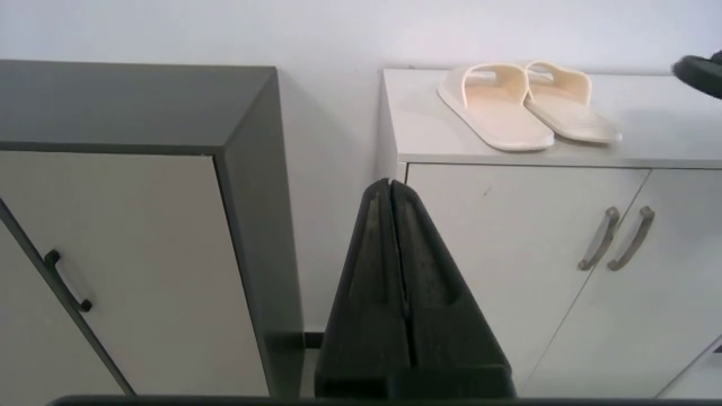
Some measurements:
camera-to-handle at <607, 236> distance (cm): 44
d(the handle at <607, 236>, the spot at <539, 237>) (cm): 8
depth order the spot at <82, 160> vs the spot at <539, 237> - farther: spot at <539, 237>
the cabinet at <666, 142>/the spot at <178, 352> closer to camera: cabinet at <666, 142>
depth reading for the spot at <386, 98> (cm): 52
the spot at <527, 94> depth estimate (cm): 46
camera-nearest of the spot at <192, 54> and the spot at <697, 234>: spot at <697, 234>
